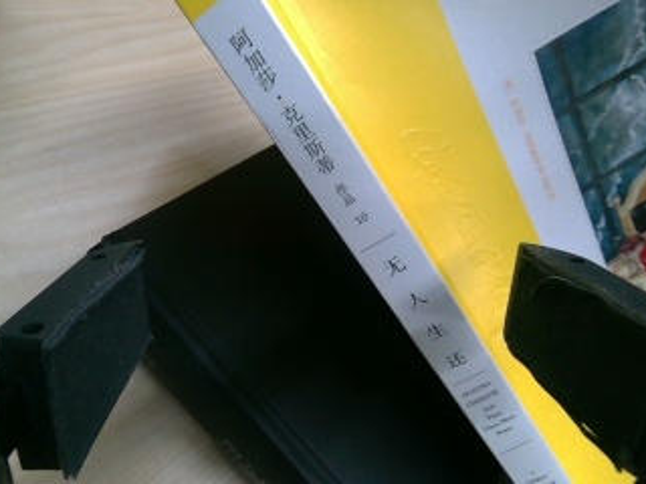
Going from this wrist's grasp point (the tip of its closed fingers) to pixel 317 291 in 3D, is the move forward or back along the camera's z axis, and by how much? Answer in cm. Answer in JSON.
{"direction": "forward", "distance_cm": 6.5}

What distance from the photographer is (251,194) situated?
187 mm

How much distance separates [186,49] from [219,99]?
4.1cm

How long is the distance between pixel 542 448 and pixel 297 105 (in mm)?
106

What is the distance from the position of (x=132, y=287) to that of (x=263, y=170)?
5.05 inches

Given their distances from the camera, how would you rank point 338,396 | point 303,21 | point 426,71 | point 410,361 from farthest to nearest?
point 410,361
point 338,396
point 426,71
point 303,21

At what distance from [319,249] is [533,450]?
0.105 meters

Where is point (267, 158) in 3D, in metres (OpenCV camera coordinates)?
(-0.027, -0.040, 0.205)

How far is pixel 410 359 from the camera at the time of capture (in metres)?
0.186

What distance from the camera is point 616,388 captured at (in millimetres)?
67

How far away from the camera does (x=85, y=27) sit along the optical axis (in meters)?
0.226

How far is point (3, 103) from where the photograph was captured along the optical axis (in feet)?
0.587

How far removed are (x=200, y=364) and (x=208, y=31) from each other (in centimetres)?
10.0

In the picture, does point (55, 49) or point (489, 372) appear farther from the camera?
point (55, 49)

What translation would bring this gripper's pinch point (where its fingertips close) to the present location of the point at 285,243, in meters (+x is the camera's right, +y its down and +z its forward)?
(-0.017, -0.006, 0.069)

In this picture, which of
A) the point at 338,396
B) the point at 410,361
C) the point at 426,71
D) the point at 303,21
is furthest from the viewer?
the point at 410,361

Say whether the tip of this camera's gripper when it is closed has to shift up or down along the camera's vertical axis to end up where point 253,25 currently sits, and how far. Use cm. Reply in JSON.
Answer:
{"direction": "up", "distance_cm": 5.0}

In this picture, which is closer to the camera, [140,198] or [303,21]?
[303,21]

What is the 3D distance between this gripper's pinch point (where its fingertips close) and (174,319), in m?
0.060

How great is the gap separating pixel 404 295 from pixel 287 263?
0.086 meters

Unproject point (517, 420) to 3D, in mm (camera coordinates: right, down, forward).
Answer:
(48, 45, 113)

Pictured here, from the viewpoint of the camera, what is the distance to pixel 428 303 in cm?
9.8

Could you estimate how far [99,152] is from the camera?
0.194 metres

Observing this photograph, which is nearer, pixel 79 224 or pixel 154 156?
pixel 79 224

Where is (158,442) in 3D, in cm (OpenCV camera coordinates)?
(-5.9, 7.2, 15.2)

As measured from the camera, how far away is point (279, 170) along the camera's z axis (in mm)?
205

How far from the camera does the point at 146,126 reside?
0.216m
